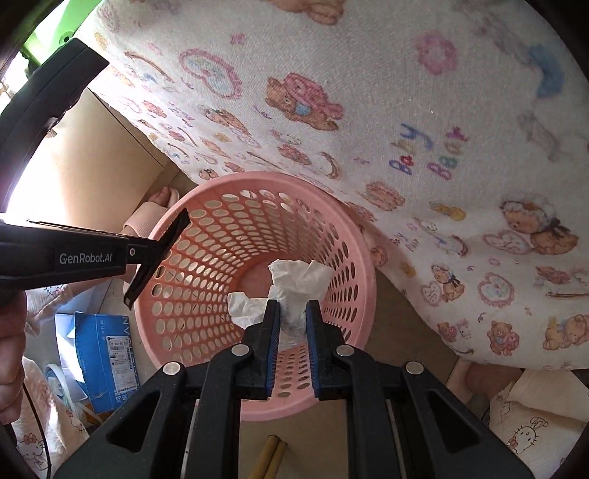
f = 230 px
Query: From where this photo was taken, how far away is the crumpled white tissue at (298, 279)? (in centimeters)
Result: 14.1 centimeters
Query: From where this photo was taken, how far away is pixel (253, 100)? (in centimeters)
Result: 8.3 centimeters
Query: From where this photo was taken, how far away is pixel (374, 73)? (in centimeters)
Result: 4.0 centimeters
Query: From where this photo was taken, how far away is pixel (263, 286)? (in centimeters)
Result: 40.8 centimeters
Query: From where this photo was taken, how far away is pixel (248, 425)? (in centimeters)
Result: 33.9 centimeters
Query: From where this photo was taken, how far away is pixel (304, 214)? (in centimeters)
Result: 24.8 centimeters
